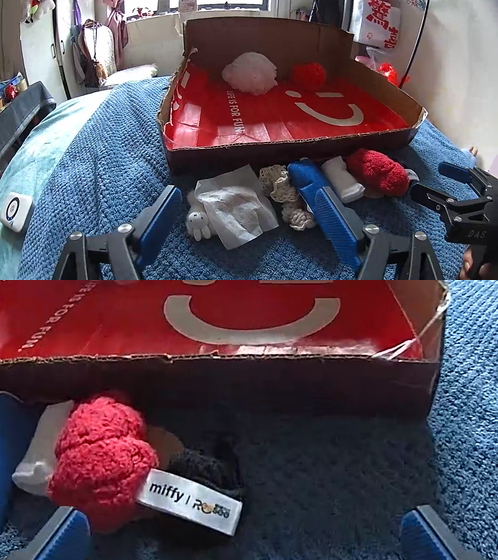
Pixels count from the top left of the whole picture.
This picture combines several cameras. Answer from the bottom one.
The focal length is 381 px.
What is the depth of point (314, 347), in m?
0.233
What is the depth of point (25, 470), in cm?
15.4
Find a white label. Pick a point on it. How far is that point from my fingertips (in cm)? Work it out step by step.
Where the fingertips would meet: pixel (246, 506), depth ≈ 12.9 cm
White label: pixel (192, 502), depth ≈ 12.3 cm
Ahead = object depth - fingertip depth = 12.3 - 12.9 = -0.6 cm
Right of the fingertips ≈ -1.8 cm
Down from the fingertips ≈ -0.3 cm
Straight-line distance = √(ahead² + right² + down²) = √((-0.6)² + (-1.8)² + (-0.3)²) = 1.9 cm
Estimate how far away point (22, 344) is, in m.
0.269
